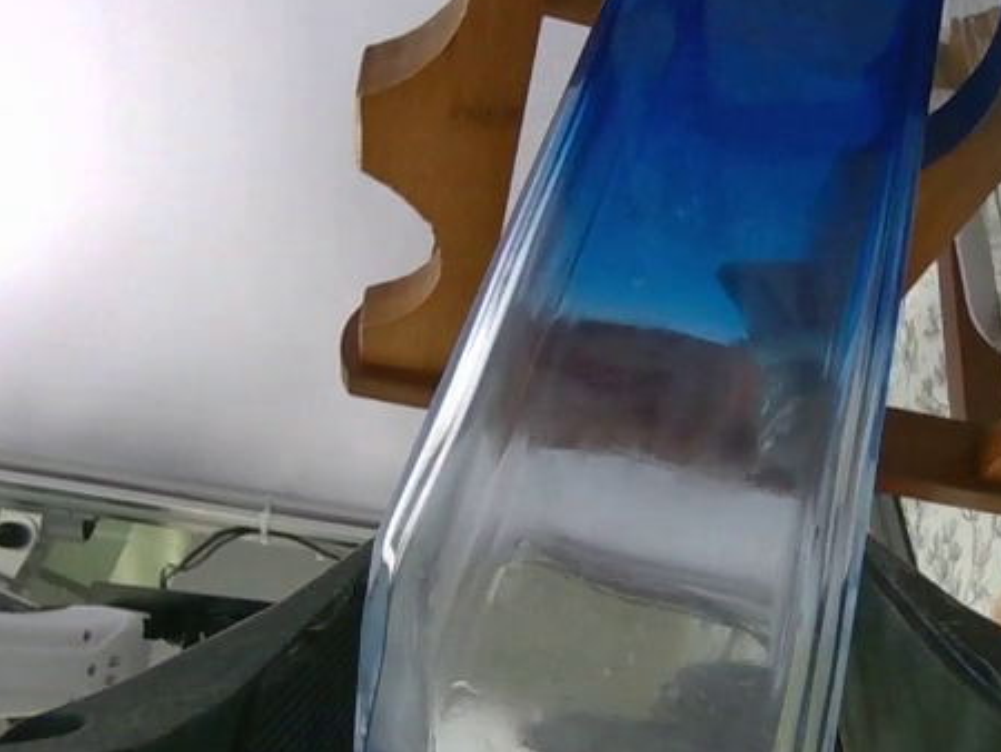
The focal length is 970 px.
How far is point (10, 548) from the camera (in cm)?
78.7
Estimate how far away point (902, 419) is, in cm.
35.4
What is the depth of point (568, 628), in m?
0.115
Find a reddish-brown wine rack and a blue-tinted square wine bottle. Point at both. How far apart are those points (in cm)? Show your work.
Reddish-brown wine rack: at (452, 172), depth ≈ 23.4 cm
Blue-tinted square wine bottle: at (721, 216), depth ≈ 14.1 cm
Offset across the image ≈ 6.4 cm
Depth offset = 23.4 - 14.1 = 9.3 cm
Distance = sqrt(offset across the image^2 + depth offset^2) = sqrt(6.4^2 + 9.3^2) = 11.3 cm
